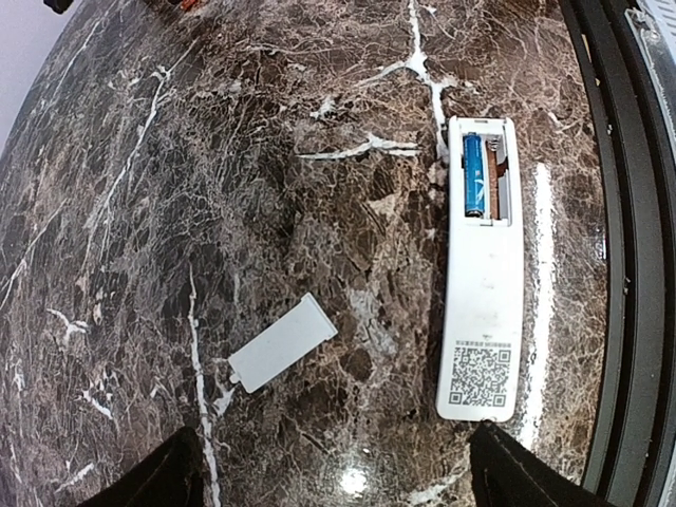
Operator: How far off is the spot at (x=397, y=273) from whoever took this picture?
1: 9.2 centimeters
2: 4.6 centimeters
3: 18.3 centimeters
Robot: 3
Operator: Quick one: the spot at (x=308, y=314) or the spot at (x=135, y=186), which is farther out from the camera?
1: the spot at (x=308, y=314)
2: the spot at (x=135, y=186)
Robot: 2
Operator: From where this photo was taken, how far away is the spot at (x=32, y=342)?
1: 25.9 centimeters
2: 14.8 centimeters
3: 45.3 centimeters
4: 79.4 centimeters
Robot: 1
